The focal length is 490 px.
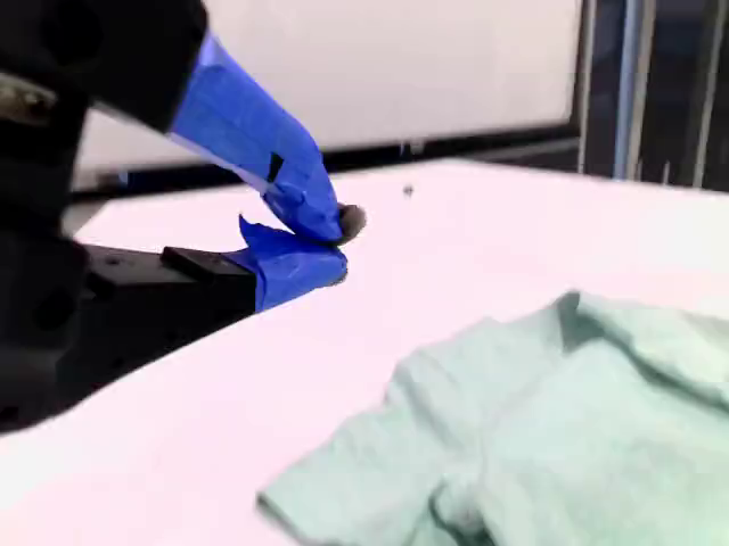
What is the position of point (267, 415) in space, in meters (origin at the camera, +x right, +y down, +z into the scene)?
(-0.046, 0.063, 0.185)

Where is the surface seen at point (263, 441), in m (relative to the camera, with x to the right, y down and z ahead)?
(-0.043, 0.068, 0.171)

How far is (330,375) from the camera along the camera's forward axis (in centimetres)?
20.9

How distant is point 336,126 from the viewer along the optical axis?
849 millimetres

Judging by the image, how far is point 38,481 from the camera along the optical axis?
0.533ft

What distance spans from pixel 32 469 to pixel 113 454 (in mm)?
25

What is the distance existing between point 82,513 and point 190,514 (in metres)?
0.03

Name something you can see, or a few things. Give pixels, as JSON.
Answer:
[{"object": "shirt", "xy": [547, 421]}]

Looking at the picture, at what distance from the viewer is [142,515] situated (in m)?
0.14

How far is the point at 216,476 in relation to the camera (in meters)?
0.16

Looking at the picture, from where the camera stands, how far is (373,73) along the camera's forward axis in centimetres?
84.3

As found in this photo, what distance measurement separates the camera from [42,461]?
173 mm

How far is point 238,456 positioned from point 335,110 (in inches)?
30.10

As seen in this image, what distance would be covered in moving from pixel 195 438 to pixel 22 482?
5.2 centimetres

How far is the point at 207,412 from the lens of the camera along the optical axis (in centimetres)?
19.1
